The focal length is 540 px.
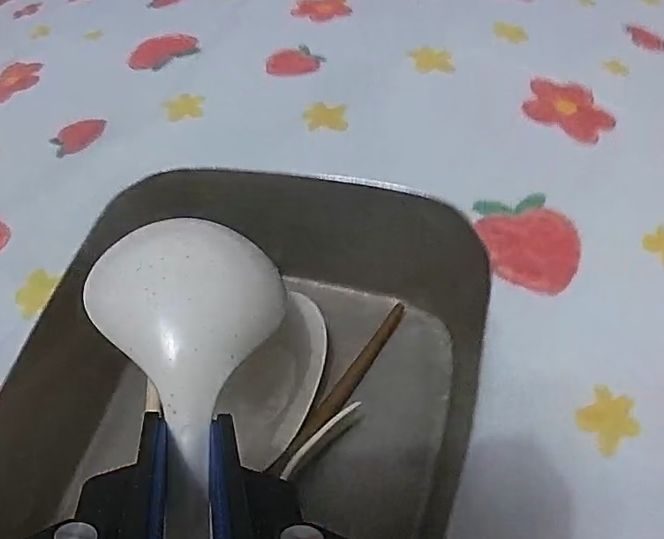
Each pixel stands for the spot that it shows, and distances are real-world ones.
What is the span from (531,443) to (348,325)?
78 mm

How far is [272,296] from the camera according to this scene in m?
0.147

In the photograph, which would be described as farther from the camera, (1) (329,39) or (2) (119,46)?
(2) (119,46)

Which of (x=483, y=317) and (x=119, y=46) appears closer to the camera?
(x=483, y=317)

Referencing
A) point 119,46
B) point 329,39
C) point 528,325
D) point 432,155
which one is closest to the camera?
point 528,325

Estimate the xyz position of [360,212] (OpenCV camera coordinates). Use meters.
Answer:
(0.009, -0.018, 0.172)

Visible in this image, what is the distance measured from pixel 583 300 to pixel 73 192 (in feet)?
0.806

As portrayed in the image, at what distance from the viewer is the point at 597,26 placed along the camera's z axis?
0.338 meters

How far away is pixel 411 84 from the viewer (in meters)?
0.292

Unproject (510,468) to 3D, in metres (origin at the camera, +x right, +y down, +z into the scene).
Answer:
(0.062, 0.062, 0.164)

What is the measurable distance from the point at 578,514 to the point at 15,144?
35.0 cm

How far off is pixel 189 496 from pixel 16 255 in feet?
0.610

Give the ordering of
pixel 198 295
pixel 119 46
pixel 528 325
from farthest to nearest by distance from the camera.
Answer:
1. pixel 119 46
2. pixel 528 325
3. pixel 198 295

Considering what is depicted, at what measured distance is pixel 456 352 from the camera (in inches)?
7.23

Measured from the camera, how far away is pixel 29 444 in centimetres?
13.9

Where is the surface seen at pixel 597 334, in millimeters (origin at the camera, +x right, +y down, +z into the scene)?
(104, 23, 192)

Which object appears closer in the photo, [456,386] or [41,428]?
[41,428]

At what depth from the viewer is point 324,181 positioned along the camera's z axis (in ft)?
0.554

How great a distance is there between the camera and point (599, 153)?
25.3 cm

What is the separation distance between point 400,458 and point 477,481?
1.06 inches

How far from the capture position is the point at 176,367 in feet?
0.396

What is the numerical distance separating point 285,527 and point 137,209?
4.94 inches

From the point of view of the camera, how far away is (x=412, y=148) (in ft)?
0.849
